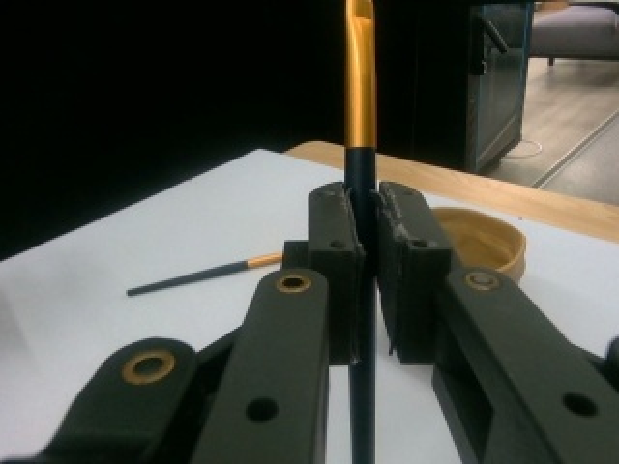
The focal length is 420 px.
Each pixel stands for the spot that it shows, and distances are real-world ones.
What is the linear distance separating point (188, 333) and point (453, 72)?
4.459ft

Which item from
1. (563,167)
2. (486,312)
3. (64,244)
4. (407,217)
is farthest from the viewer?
(563,167)

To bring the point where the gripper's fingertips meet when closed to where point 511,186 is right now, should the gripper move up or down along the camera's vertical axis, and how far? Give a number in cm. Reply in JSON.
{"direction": "up", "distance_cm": 5.9}

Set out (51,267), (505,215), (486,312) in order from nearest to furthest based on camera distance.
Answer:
(486,312) < (505,215) < (51,267)

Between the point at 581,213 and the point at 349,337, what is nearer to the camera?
the point at 349,337

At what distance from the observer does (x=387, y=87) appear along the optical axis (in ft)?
4.432

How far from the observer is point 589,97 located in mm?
2636

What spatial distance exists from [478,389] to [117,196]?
113.3cm

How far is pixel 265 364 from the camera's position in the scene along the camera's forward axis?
0.183 ft

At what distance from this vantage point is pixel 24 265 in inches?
17.68

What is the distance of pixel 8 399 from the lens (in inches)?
11.82

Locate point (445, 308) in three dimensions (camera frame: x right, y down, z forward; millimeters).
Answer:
(24, 13, 72)

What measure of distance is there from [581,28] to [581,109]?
0.643m

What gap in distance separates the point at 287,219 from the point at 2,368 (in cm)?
26.7

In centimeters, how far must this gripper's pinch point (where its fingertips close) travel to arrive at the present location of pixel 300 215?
34.0

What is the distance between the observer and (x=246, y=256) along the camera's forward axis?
0.402 metres

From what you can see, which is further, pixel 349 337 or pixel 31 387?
pixel 31 387

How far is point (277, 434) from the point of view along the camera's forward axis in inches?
1.78

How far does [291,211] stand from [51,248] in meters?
0.265

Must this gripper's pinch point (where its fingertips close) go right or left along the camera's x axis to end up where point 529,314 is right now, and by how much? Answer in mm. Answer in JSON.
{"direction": "right", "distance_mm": 19}

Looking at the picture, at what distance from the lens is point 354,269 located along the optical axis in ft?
0.255

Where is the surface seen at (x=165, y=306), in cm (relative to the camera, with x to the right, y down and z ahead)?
(-12.0, 6.2, 35.7)

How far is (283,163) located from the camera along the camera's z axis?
1.895 ft

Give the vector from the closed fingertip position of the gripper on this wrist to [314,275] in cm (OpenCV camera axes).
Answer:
(-1.4, 0.1, -3.6)

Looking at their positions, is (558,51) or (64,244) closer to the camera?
(64,244)

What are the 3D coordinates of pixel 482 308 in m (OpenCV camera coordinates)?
(0.027, 0.012, 0.065)

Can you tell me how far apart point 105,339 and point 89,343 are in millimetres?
12
